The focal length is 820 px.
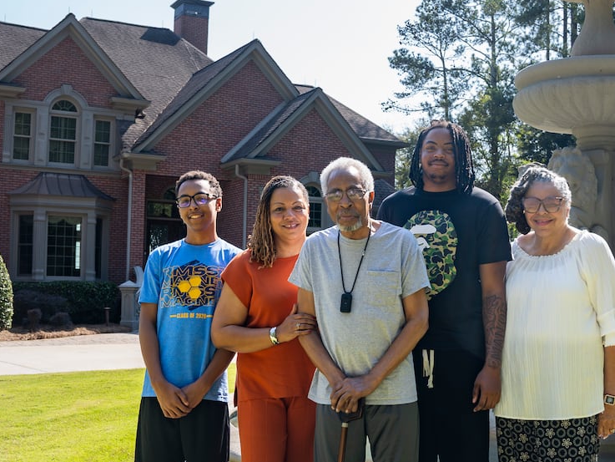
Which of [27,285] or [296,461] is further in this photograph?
[27,285]

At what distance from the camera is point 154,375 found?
367 centimetres

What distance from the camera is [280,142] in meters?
25.7

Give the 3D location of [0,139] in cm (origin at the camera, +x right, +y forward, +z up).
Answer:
(-860, 2401, 257)

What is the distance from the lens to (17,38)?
28.8 metres

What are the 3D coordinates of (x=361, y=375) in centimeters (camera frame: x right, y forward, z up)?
(22, 322, -57)

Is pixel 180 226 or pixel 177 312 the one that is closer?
pixel 177 312

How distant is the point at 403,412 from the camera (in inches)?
127

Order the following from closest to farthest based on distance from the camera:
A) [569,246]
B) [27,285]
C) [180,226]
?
1. [569,246]
2. [27,285]
3. [180,226]

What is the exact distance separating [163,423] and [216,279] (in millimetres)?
685

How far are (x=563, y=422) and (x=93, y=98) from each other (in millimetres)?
23444

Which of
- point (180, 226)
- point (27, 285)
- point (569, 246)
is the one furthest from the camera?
point (180, 226)

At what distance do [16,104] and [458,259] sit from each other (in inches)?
901

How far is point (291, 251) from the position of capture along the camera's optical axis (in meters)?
3.65

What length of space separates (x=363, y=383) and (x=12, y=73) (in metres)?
22.8

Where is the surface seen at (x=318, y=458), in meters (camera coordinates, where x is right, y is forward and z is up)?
(0.05, 3.33, -0.93)

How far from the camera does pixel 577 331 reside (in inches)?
128

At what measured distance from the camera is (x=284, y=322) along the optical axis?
133 inches

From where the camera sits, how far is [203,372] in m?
3.67

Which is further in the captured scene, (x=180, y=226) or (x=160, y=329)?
(x=180, y=226)

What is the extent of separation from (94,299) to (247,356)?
796 inches

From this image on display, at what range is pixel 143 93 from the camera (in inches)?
1077

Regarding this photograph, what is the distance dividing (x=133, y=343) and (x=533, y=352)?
14.7 metres
